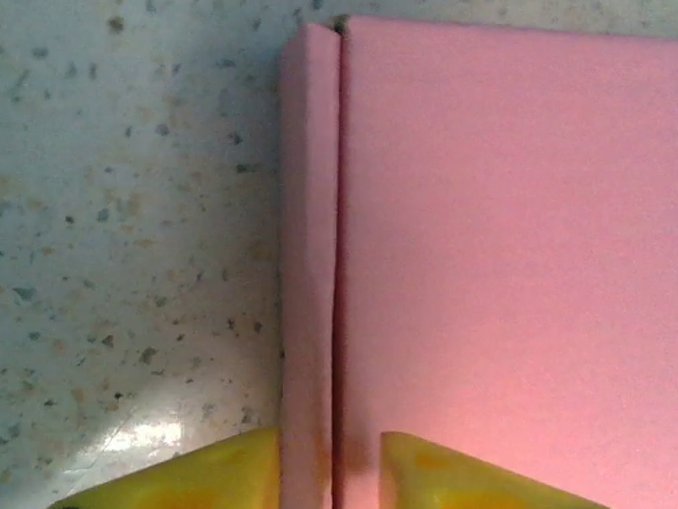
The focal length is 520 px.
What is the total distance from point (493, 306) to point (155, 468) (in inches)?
3.09

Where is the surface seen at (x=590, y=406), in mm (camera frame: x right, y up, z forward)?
(66, -40, 137)

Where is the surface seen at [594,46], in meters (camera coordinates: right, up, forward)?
(0.058, 0.047, 0.120)

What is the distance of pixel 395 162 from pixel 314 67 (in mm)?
24

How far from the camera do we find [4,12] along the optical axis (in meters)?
0.072

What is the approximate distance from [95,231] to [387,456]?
0.197ft

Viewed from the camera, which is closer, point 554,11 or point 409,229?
point 409,229

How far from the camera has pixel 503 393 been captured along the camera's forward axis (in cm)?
12.3

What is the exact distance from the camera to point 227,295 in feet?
0.346

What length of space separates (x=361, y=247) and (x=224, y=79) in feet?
0.134

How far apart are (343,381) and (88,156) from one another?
0.063m

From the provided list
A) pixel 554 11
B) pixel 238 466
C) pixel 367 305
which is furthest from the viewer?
pixel 554 11

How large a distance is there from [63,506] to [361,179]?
0.073 m

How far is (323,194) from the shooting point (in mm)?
100

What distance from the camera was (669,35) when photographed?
8.52 inches

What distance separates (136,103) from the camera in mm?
86

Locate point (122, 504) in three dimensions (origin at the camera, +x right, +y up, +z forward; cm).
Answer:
(-2.7, -3.2, 6.3)

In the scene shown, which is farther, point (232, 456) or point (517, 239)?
point (517, 239)

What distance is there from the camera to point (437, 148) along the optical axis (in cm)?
10.8

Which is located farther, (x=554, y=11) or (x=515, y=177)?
(x=554, y=11)

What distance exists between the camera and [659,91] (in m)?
0.127

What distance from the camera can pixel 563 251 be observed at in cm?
12.4

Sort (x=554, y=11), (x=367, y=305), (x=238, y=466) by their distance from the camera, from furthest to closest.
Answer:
(x=554, y=11) → (x=367, y=305) → (x=238, y=466)
